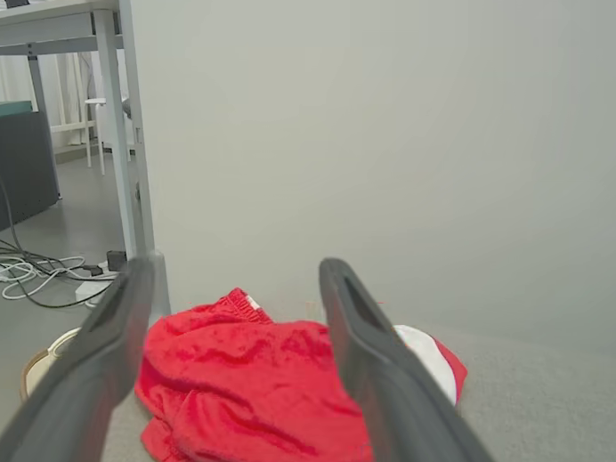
| the spot at <547, 432> vs the spot at <99, 190> nearer | spot at <547, 432> |
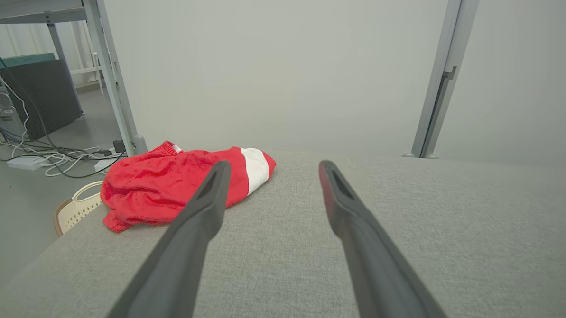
| the spot at <513, 159> vs the spot at <264, 168> nearer | spot at <264, 168> |
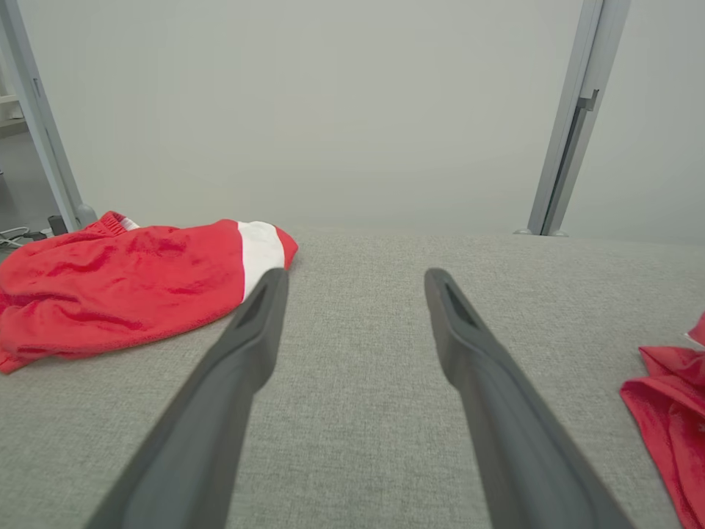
| the spot at <100, 386> vs the spot at <245, 344> nearer | spot at <245, 344> |
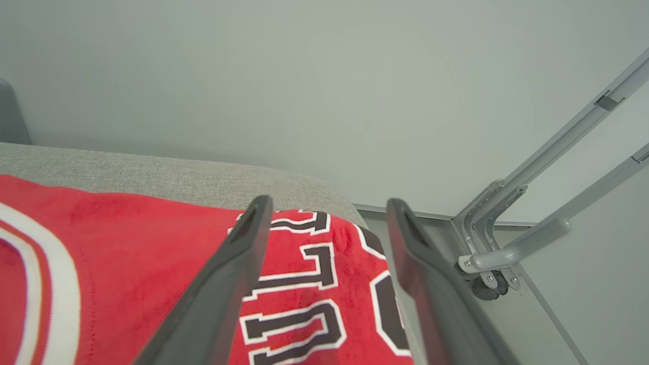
| the spot at <277, 182> vs the spot at <169, 48> nearer | spot at <277, 182> |
